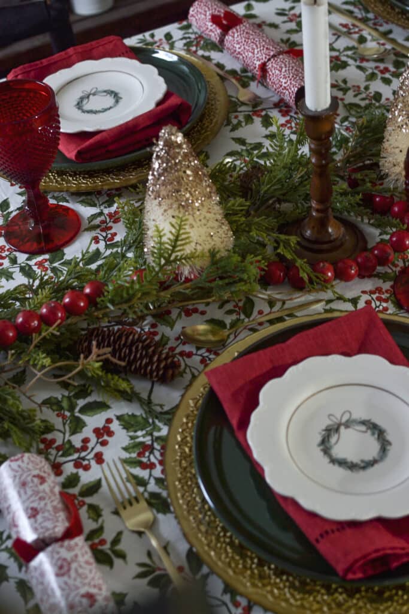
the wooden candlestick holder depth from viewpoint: 1.3m
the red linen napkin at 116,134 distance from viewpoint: 1.5m
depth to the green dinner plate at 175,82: 1.6m
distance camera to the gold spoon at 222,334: 1.3m
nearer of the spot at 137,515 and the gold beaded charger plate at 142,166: the spot at 137,515
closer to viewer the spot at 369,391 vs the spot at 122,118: the spot at 369,391
